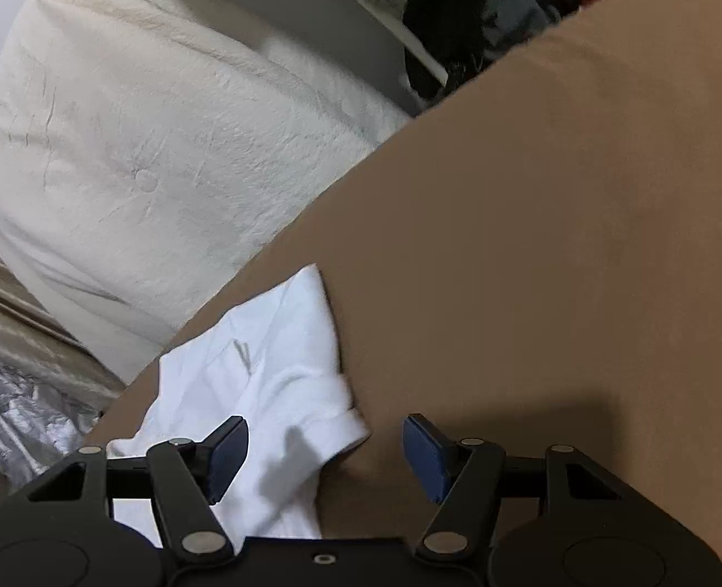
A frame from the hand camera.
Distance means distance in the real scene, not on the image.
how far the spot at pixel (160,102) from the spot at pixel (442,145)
40.5 centimeters
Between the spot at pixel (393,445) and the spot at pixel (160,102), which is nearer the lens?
The spot at pixel (393,445)
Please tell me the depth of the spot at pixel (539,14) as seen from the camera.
41.9 centimeters
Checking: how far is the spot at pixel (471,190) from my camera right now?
22.8 centimeters
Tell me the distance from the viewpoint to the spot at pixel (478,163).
23.4 centimeters
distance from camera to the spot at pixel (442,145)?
26.8 centimeters
